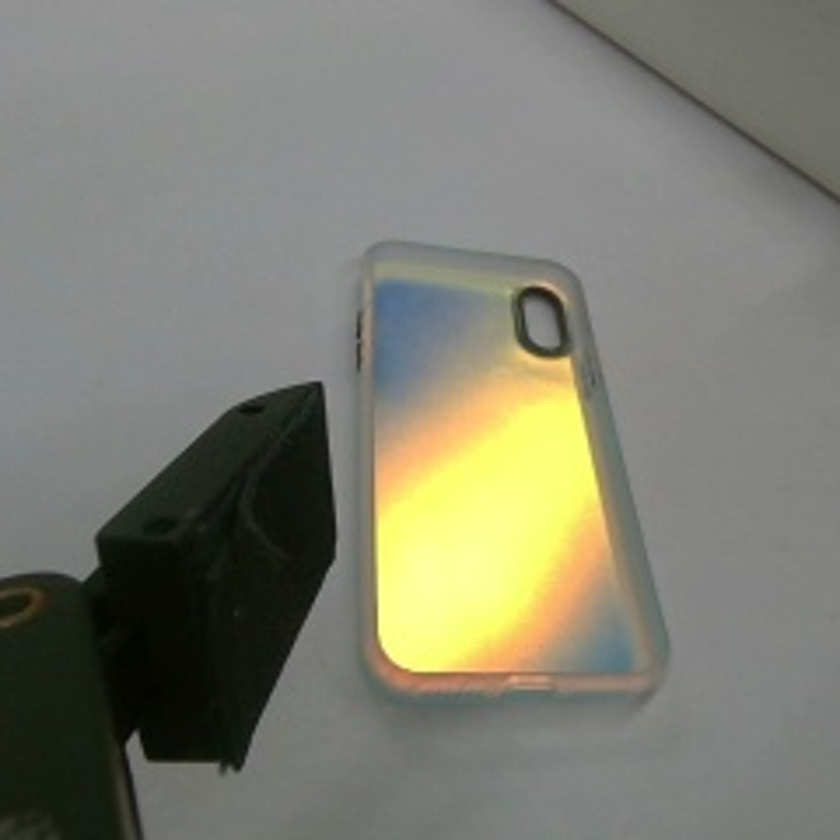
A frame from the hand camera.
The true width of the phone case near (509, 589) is 7.4 cm.
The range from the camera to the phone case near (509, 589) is 18.8 cm.
